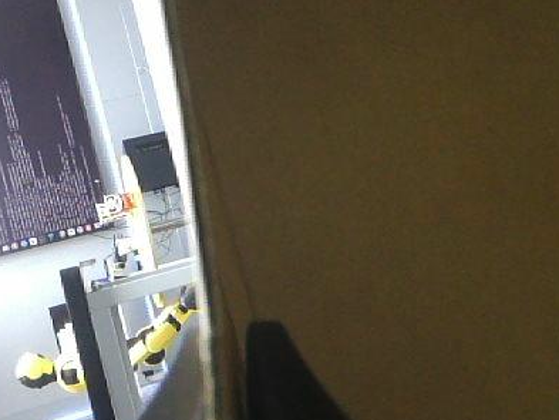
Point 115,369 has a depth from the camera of 1.39 metres.
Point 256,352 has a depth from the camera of 0.10 metres.
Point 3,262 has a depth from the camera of 3.23 metres.
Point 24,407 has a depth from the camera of 3.28 metres.
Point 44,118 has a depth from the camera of 3.24 metres.
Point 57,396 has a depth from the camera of 3.31 metres.
